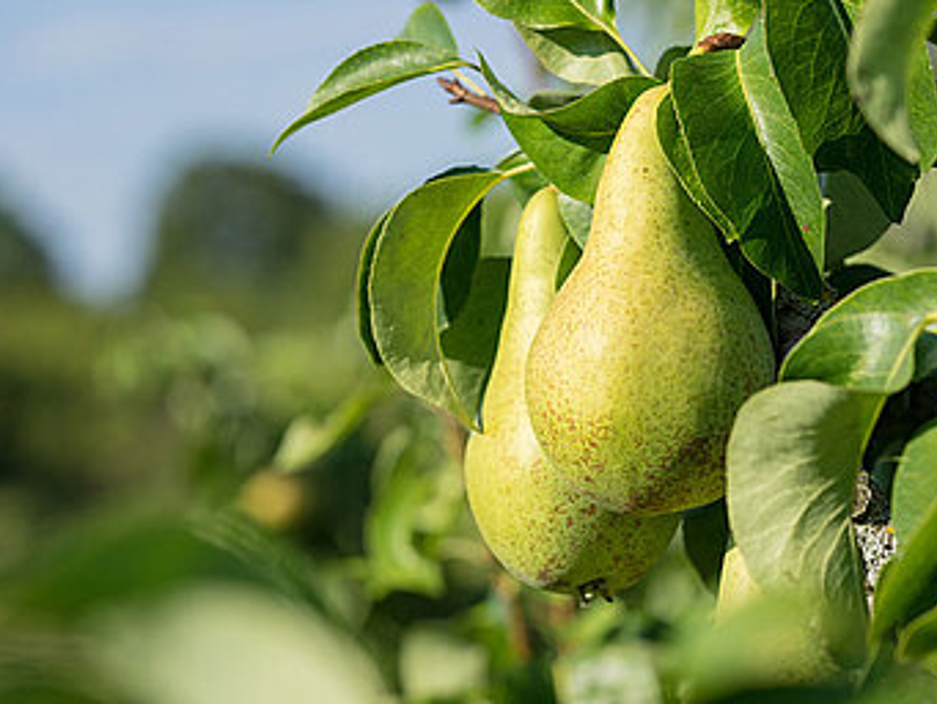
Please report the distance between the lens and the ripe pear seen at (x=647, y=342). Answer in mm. 544 mm
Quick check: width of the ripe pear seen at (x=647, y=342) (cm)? 6.2 cm
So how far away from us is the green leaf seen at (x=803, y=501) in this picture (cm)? 50.3 cm
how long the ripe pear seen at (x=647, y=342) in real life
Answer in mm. 114 mm
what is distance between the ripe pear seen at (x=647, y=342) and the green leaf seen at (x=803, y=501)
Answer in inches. 2.7 in
